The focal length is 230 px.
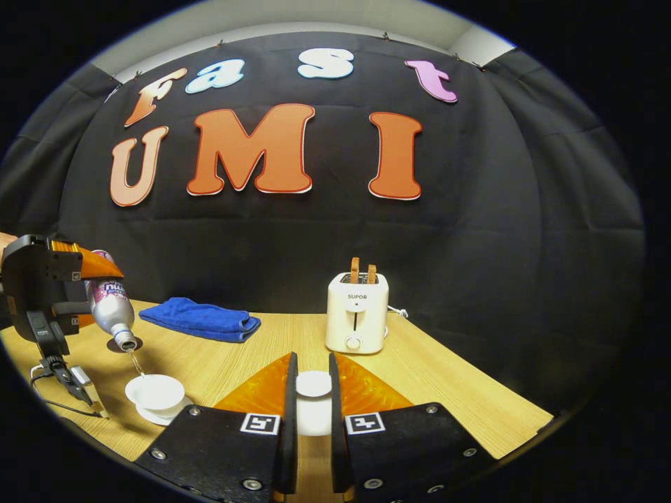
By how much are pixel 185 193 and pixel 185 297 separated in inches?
16.29

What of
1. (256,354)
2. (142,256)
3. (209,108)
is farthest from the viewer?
(142,256)

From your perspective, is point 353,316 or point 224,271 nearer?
point 353,316

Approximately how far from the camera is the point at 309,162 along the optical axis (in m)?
0.607

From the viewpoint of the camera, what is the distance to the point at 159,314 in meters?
0.498

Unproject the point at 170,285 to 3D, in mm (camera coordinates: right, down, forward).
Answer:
(-578, 135, 628)

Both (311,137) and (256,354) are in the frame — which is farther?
(311,137)

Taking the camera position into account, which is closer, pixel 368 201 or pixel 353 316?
pixel 353 316

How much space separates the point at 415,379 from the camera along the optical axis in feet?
1.062

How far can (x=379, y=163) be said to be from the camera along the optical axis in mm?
614

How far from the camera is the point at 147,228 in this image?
1.910ft

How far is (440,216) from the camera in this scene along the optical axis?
655 millimetres

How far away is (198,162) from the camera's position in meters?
0.570

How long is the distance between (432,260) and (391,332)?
0.979ft

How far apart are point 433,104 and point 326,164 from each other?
0.494 metres

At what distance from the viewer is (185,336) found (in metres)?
0.456

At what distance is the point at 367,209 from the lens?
0.651m

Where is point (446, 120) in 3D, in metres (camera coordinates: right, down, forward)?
(0.406, -0.515, 0.582)

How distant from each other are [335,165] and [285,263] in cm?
36.8

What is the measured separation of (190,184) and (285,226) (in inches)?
14.22

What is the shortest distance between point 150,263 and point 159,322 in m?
0.275

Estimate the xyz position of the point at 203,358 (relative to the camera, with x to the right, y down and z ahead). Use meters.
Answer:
(-0.280, 0.265, 0.369)

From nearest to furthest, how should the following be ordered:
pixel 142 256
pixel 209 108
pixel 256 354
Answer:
pixel 256 354 < pixel 209 108 < pixel 142 256
